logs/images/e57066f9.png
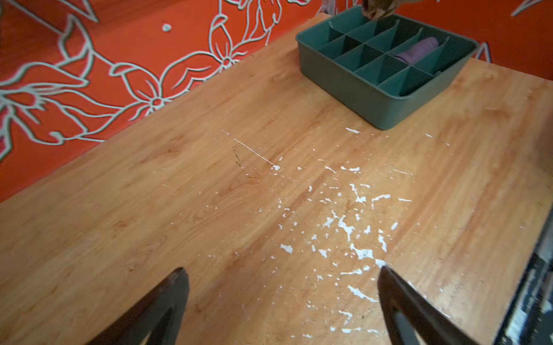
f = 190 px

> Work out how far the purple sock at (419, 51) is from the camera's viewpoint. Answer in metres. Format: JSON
{"result_m": 0.410}
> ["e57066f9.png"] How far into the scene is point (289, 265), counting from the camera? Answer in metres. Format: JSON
{"result_m": 0.279}
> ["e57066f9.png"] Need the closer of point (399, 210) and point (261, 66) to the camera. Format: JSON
{"result": "point (399, 210)"}
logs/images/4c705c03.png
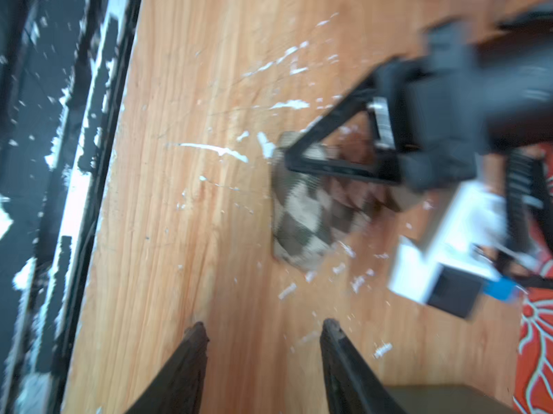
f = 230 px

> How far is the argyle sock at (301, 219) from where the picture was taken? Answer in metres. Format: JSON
{"result_m": 0.175}
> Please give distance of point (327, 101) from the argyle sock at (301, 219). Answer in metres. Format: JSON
{"result_m": 0.115}
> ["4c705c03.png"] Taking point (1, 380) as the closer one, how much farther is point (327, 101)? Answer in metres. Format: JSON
{"result_m": 0.097}
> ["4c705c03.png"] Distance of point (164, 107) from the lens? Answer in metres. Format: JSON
{"result_m": 0.152}
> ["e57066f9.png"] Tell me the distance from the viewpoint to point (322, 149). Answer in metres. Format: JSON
{"result_m": 0.382}
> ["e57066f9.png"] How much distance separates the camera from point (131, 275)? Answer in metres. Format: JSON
{"result_m": 0.299}
